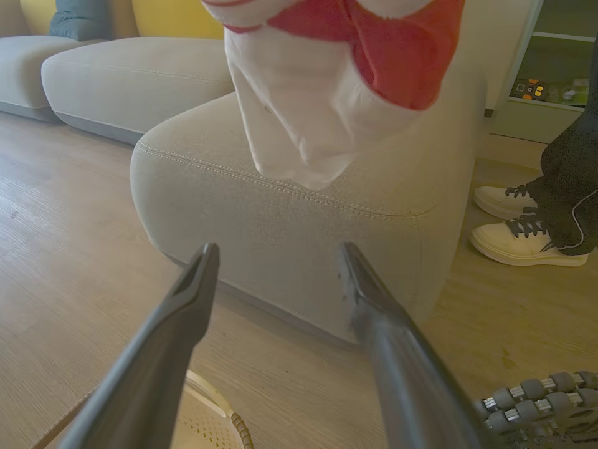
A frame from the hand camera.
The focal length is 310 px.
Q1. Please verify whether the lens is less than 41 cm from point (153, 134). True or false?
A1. False

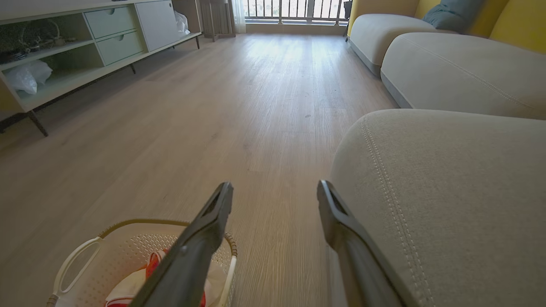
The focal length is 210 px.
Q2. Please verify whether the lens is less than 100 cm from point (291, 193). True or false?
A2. True

